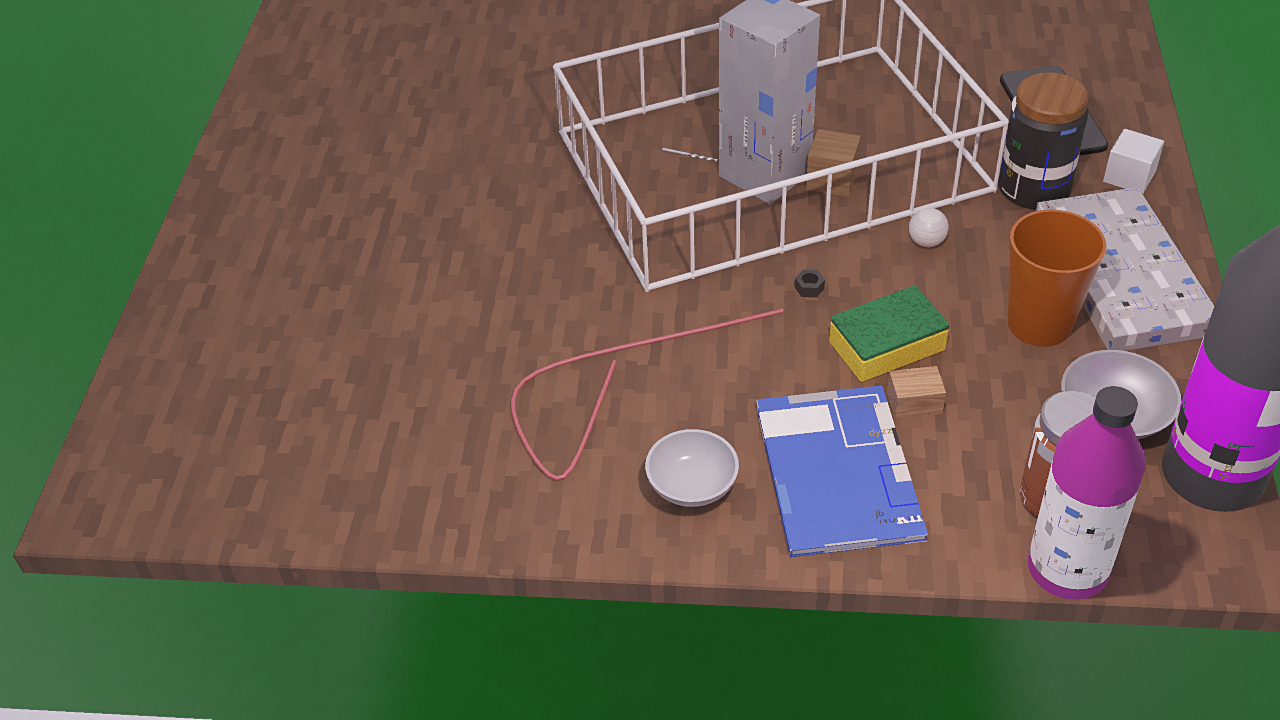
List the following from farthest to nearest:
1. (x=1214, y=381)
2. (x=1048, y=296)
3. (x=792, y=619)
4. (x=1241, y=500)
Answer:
(x=792, y=619) → (x=1048, y=296) → (x=1241, y=500) → (x=1214, y=381)

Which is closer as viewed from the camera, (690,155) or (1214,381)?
(1214,381)

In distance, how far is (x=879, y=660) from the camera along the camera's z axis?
1.939 m

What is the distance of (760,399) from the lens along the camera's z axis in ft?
4.513

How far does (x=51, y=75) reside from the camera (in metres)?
2.906

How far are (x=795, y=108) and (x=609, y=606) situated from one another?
79.6 centimetres

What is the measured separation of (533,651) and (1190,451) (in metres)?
0.985

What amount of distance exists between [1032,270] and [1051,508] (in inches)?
10.43

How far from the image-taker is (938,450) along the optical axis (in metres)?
1.339

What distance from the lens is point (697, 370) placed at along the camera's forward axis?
141.7 centimetres

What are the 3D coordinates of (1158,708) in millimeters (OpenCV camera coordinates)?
(653, 439, 1876)

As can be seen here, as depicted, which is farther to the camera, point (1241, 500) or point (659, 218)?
point (659, 218)

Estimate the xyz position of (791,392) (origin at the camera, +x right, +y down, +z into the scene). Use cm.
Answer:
(14.2, 3.0, 139.3)

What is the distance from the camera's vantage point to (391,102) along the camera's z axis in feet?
5.659

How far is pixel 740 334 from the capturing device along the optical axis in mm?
1447

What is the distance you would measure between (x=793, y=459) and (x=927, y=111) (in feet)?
1.755

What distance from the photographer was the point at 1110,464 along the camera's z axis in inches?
43.79
